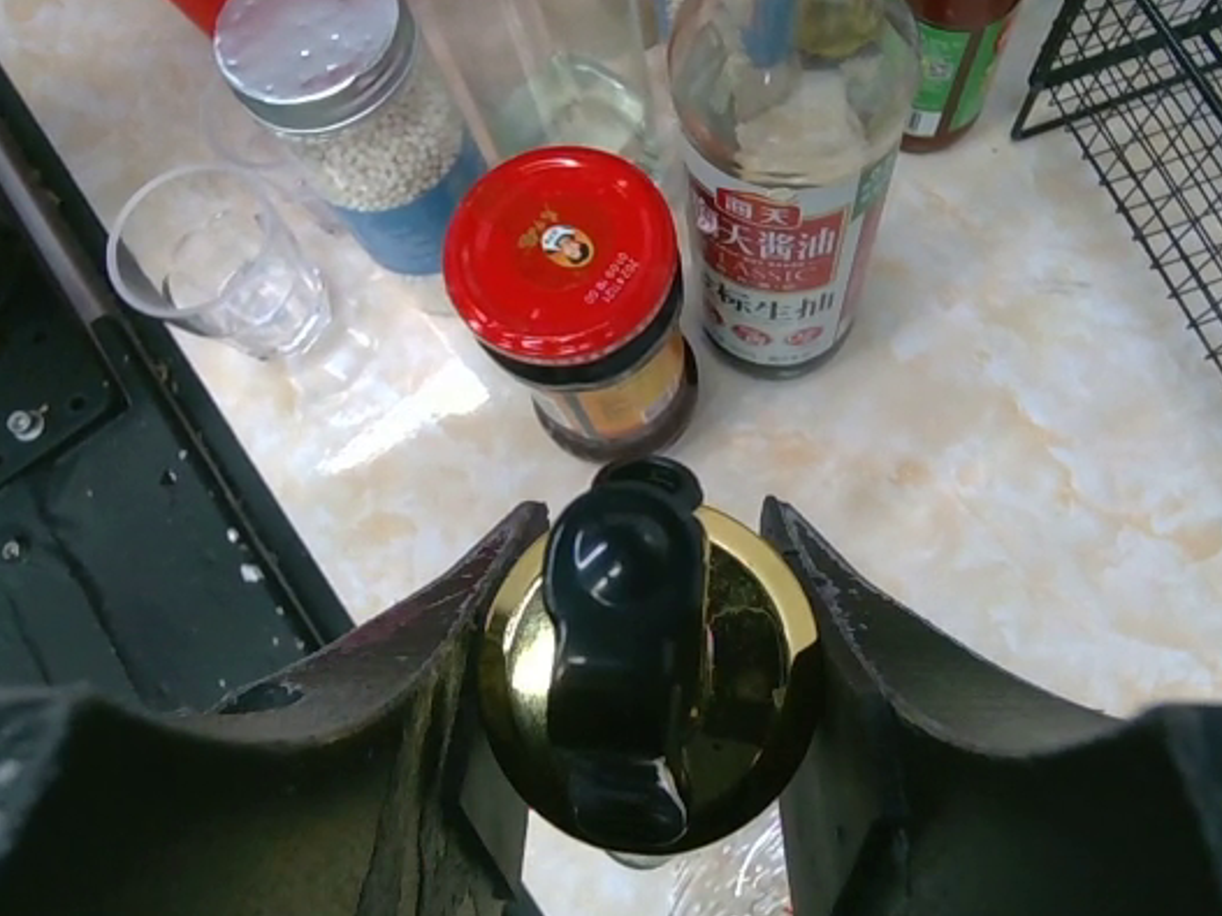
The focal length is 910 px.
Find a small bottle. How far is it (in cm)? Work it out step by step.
Pixel: (791, 61)
Edges: (675, 106), (910, 106)
Apparent size = 910 − 675 = 235 px
Real size ≈ 5.9 cm
Depth = focal length × real size ÷ apparent size = 910 × 5.9 ÷ 235 = 22.8 cm
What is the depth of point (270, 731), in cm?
6.1
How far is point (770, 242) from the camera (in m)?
0.261
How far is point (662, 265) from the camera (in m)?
0.248
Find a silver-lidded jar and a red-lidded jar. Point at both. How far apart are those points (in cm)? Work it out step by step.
Silver-lidded jar: at (318, 45), depth ≈ 26.1 cm
Red-lidded jar: at (559, 242), depth ≈ 25.1 cm
Difference across the image ≈ 9.3 cm
Depth difference = 26.1 − 25.1 = 1.0 cm
Distance = √(difference across the image² + depth difference²) = √(9.3² + 1.0²) = 9.4 cm
